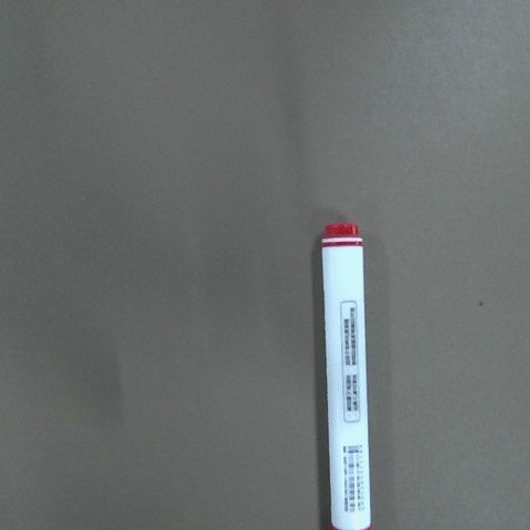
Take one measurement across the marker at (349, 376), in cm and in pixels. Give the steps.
Actual span ≈ 1.5 cm
Opposite edges: (327, 377), (365, 376)
Span in pixels = √((365 − 327)² + (377 − 376)²) = 38 px
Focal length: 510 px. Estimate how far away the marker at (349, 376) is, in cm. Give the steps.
Distance from the camera = focal length × actual span / span in pixels = 510 × 1.5 / 38 = 20.1 cm
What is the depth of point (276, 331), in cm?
20.4
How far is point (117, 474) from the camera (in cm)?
19.8
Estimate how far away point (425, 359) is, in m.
0.21
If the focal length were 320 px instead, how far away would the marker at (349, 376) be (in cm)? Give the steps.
Distance from the camera = focal length × actual span / span in pixels = 320 × 1.5 / 38 = 12.6 cm
